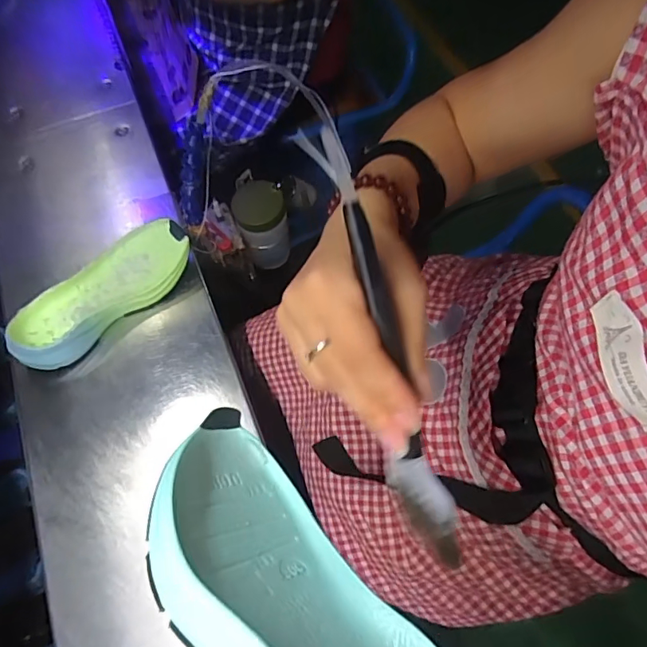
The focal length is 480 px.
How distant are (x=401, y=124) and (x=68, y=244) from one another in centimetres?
49.2

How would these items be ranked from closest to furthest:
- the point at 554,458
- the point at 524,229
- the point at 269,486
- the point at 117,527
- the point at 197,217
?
the point at 269,486 → the point at 554,458 → the point at 117,527 → the point at 197,217 → the point at 524,229

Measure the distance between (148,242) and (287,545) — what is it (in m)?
0.45

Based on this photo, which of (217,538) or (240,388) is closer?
(217,538)

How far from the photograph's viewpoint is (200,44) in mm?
878

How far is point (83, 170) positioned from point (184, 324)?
0.34 metres

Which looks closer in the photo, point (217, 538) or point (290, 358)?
point (217, 538)

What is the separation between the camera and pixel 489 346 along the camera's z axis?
383mm

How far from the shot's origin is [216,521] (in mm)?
229

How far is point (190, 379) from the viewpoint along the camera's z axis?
541 mm

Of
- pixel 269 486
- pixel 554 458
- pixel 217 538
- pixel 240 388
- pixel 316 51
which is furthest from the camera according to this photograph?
pixel 316 51

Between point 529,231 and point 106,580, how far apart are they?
661mm

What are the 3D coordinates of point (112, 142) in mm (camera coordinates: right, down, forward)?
(-321, -276, 726)

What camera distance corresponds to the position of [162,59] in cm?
101.9

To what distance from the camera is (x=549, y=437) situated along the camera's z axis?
32.9 cm

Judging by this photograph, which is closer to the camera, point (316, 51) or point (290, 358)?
point (290, 358)

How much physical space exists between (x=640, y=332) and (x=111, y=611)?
485mm

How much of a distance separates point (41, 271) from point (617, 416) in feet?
2.19

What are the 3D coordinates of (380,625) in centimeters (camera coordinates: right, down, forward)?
(2.4, 12.8, 20.1)

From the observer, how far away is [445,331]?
1.479ft

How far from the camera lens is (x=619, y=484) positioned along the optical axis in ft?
0.82

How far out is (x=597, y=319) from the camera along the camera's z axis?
23.9 cm

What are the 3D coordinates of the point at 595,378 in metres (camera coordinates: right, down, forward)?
(0.143, 0.029, 0.251)
